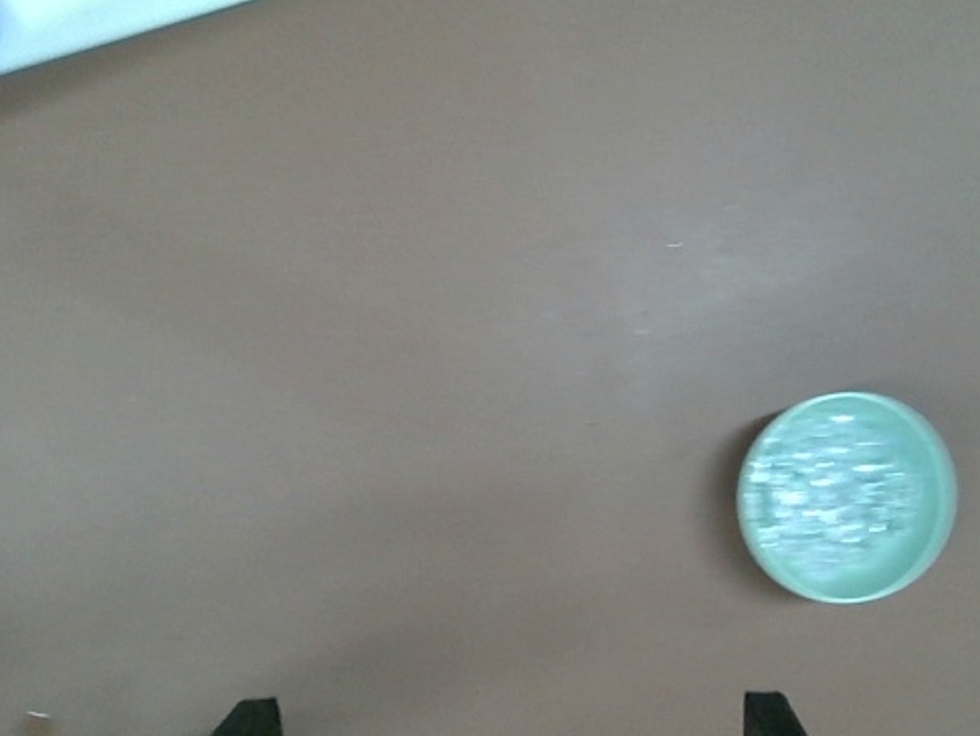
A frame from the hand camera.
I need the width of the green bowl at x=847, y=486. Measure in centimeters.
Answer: Approximately 13.8 cm.
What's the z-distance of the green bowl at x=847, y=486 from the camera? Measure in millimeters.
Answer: Depth: 525 mm.
